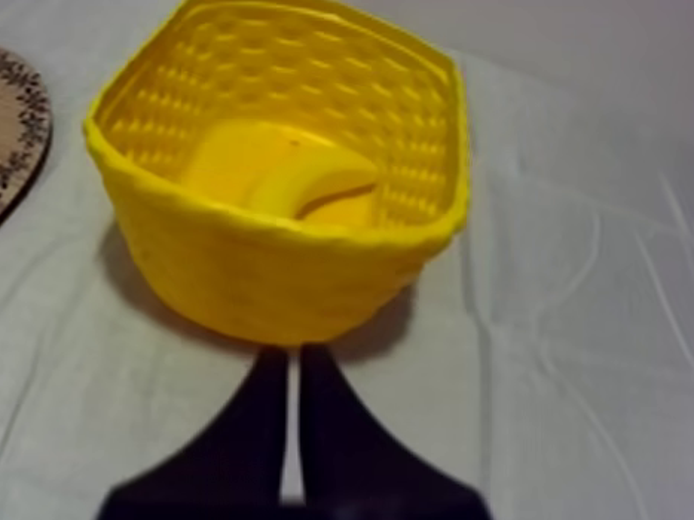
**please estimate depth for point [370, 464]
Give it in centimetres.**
7.9 centimetres

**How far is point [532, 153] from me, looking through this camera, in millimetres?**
504 millimetres

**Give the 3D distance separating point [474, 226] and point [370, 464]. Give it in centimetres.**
35.1 centimetres

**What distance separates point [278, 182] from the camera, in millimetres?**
383 millimetres

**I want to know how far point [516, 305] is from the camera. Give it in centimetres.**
37.3 centimetres

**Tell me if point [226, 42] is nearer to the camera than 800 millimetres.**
Yep

